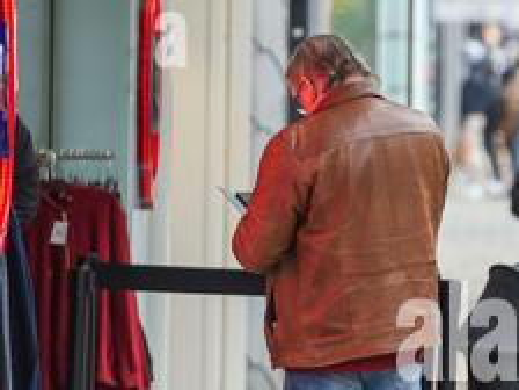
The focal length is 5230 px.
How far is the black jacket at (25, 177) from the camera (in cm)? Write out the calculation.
Edge pixels: (26, 124), (23, 224)
Actual span ~ 29.8 cm
Span in pixels = sqrt((26 - 23)**2 + (224 - 124)**2) = 100 px
Distance = focal length * actual span / span in pixels = 5230 * 29.8 / 100 = 1558.5 cm
